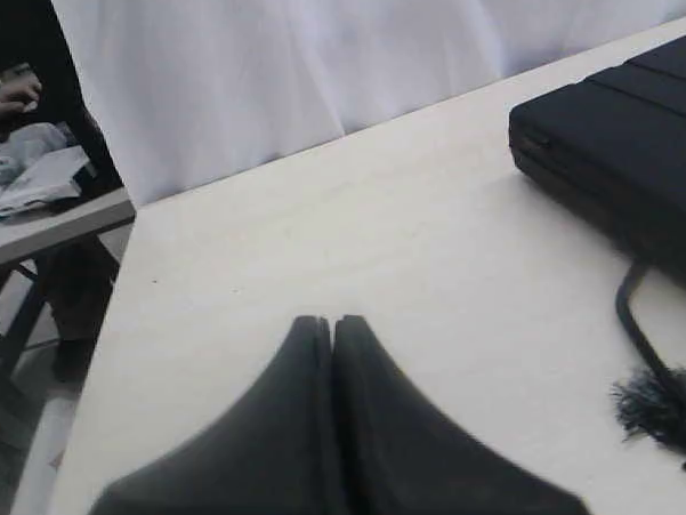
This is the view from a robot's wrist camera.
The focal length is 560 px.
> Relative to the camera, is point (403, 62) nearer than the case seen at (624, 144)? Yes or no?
No.
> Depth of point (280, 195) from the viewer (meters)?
0.599 m.
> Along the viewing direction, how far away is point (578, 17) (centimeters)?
64.1 cm.
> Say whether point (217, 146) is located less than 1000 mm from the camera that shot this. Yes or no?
Yes.
